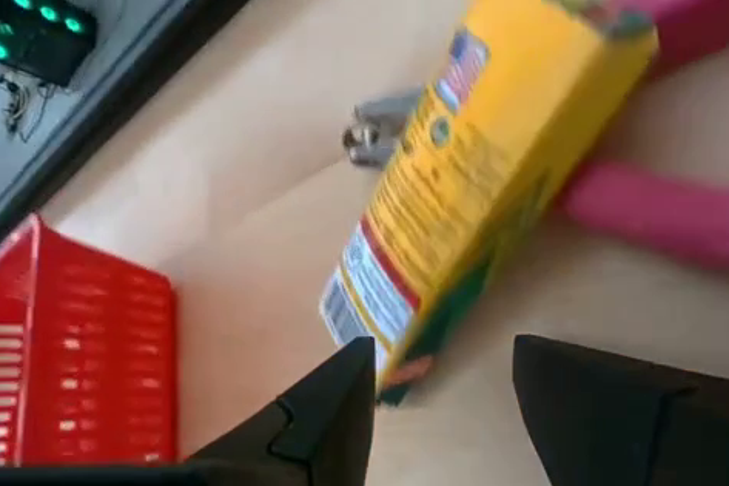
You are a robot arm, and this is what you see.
Distance from the fingertips to the yellow crayon box at x=550, y=57: 6.4 centimeters.
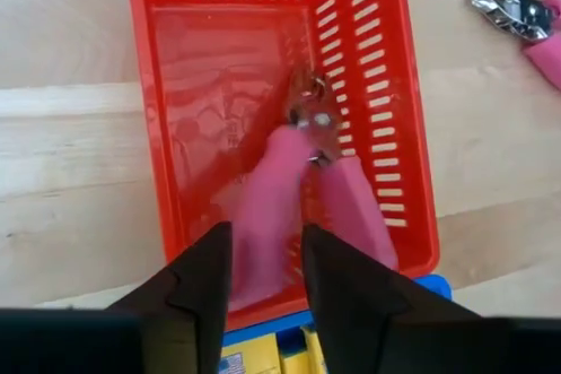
Distance from the fingertips to the red tray at x=231, y=22: 12.6 centimeters.
